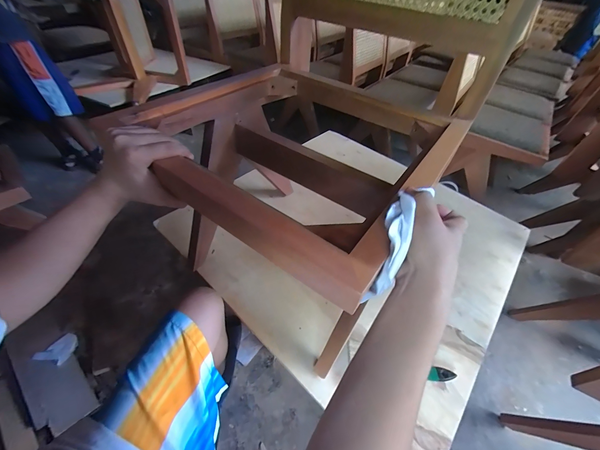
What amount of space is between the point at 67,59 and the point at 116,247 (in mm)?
1440

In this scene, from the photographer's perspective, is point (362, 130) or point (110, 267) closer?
point (110, 267)

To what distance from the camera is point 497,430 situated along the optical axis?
0.854m

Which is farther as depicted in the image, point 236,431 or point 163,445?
point 236,431

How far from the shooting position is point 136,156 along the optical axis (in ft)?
1.057

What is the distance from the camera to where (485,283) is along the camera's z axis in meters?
0.797

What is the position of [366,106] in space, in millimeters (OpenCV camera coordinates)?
(152, -270, 586)

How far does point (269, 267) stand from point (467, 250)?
67.4 centimetres

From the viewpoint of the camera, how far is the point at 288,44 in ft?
2.169

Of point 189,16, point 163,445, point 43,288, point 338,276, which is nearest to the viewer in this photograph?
point 338,276

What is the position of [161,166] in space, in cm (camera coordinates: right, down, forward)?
(-18.1, -7.7, 33.9)

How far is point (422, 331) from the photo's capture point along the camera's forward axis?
23.8cm

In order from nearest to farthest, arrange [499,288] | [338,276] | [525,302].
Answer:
[338,276]
[499,288]
[525,302]

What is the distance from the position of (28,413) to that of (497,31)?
1505 millimetres

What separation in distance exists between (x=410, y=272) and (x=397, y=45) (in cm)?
234.7

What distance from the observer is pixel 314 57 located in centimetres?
241.6

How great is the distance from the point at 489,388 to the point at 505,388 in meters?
0.061

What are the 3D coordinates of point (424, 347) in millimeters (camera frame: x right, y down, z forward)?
(113, 111, 234)

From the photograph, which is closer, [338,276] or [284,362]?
[338,276]

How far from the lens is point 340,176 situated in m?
0.514

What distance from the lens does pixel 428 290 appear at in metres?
0.249

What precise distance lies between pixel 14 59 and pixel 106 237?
0.836m

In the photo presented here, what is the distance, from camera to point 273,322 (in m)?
0.666
